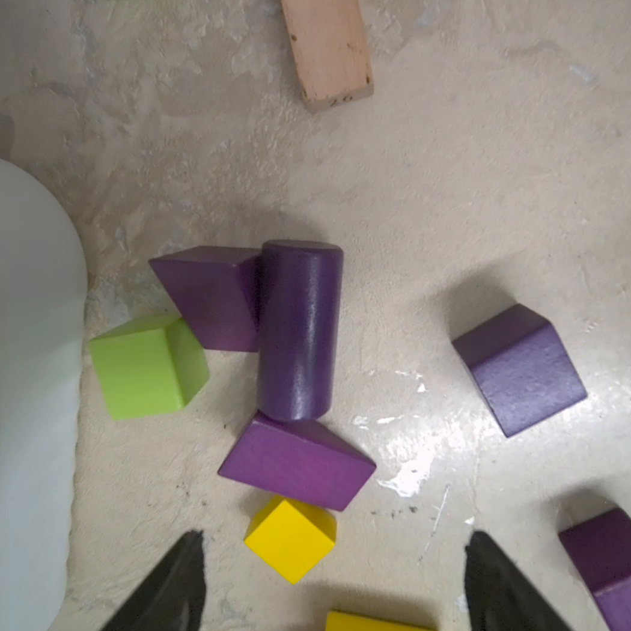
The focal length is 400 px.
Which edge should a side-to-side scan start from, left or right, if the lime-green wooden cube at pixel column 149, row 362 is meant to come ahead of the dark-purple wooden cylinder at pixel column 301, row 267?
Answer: left
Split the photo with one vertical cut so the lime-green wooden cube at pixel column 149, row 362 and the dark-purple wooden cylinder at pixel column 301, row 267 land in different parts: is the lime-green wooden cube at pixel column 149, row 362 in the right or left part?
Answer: left
